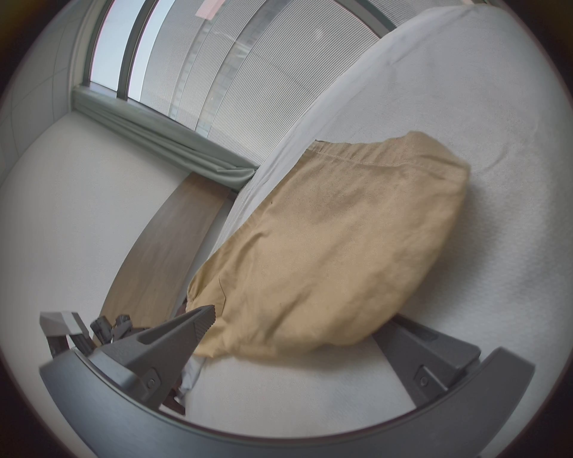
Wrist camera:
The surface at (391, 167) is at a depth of 8.5 cm.
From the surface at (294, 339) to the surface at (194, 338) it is 5.6 cm.
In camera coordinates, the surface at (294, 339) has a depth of 8.0 cm.
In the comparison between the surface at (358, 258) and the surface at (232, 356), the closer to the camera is the surface at (358, 258).
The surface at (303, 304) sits 9.0 cm from the camera.
